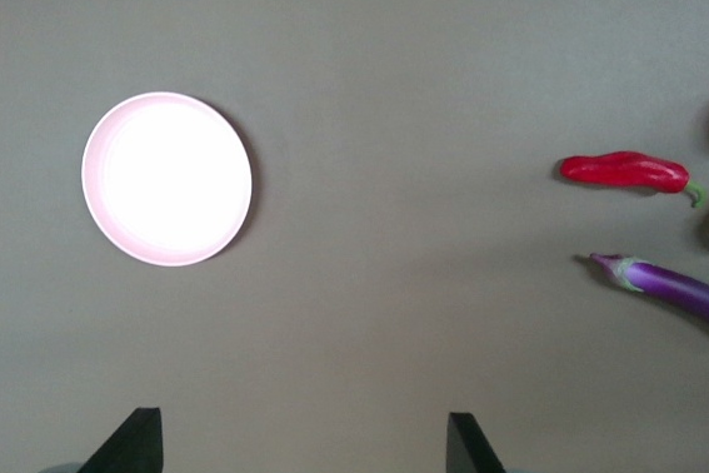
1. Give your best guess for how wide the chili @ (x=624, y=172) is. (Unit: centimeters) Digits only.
4.1
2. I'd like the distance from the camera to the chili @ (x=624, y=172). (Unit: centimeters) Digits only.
53.4
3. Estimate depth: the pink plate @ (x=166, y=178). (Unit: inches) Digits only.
22.5
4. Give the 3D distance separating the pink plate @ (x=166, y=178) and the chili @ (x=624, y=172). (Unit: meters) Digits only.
0.521
